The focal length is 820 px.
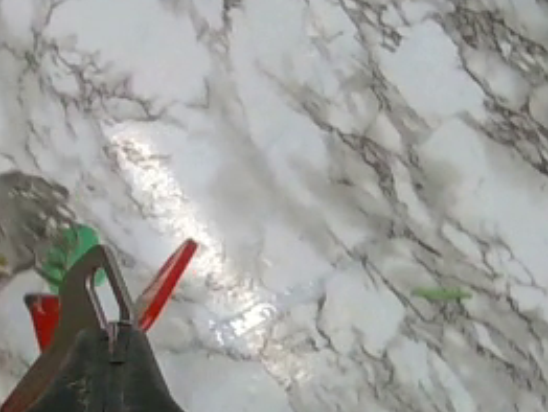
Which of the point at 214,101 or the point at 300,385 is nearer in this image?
the point at 300,385

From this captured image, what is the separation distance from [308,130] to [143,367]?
328 millimetres

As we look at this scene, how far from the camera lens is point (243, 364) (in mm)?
397

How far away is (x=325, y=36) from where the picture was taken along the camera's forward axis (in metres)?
0.458

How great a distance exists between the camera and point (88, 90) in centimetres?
44.6

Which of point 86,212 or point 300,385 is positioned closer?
point 300,385

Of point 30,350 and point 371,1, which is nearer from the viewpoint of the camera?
point 30,350

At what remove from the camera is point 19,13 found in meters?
0.462

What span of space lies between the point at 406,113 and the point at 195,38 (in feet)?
0.396

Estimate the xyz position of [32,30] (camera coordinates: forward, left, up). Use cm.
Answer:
(45.9, 13.8, 10.1)

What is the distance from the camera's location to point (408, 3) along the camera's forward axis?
1.526 feet

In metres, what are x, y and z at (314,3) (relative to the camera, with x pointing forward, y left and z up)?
(0.465, -0.021, 0.111)

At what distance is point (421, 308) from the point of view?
0.409 metres

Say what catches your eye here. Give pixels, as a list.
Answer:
- red tag [166, 279]
- small metal key [109, 287]
- green tag [70, 249]

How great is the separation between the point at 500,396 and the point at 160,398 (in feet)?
1.049

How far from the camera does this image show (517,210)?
1.398 ft

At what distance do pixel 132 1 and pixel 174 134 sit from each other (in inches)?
3.45

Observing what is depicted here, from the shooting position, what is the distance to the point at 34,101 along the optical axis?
44.4 cm
